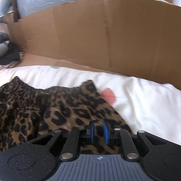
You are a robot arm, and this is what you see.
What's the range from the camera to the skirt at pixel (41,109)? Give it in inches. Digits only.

8.5

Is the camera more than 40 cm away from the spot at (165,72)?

no

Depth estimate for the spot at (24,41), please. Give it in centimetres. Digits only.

55.2

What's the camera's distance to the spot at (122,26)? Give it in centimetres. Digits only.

22.0

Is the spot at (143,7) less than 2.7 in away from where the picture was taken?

no

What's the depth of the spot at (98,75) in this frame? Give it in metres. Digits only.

0.295

